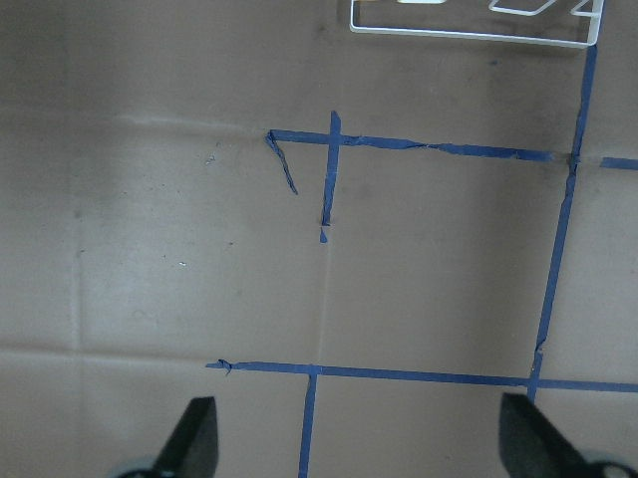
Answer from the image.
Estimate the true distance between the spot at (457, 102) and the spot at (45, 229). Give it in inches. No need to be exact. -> about 17 inches
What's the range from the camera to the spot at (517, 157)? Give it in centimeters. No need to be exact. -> about 46 centimeters
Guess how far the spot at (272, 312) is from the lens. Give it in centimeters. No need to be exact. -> about 48 centimeters
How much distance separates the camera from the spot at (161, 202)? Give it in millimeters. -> about 455 millimeters
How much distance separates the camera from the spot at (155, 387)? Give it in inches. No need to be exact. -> about 19 inches
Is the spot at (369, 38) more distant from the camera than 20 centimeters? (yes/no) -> yes
